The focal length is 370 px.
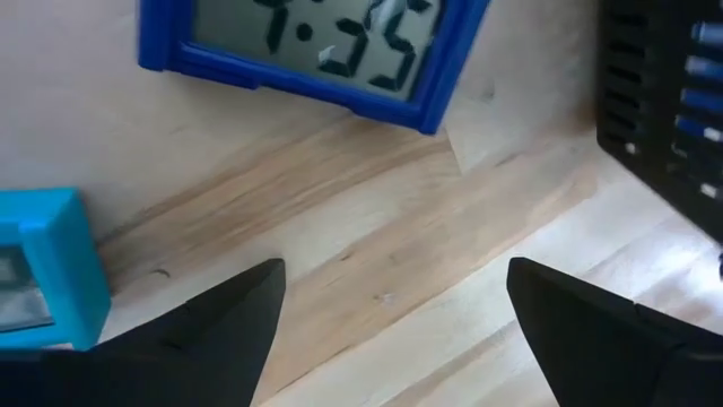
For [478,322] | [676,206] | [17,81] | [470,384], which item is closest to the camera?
[17,81]

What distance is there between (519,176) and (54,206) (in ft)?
0.41

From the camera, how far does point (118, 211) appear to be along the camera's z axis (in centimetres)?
8.6

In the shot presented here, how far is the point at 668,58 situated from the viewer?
0.276 ft

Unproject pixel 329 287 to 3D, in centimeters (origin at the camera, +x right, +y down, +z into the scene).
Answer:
(-1.2, 2.6, 11.9)

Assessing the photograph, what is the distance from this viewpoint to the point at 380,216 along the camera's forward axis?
0.367 ft

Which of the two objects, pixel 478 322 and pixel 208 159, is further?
pixel 478 322

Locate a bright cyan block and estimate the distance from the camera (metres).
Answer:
(41, 266), 0.073 metres

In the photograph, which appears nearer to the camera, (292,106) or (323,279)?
(292,106)

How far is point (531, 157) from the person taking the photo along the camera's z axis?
12.0cm

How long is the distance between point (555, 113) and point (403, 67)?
6.3 cm

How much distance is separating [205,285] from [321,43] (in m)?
0.07

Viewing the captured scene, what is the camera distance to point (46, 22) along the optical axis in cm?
6.6

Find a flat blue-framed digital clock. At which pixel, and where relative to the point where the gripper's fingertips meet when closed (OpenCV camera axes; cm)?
(316, 51), offset (-2.0, -5.0, -3.7)

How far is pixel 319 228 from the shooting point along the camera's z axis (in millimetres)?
107

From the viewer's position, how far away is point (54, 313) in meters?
0.08

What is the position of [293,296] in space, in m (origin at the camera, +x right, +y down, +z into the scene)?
(-0.023, 0.029, 0.116)

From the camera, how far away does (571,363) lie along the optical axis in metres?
0.08

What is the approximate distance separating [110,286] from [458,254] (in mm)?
107
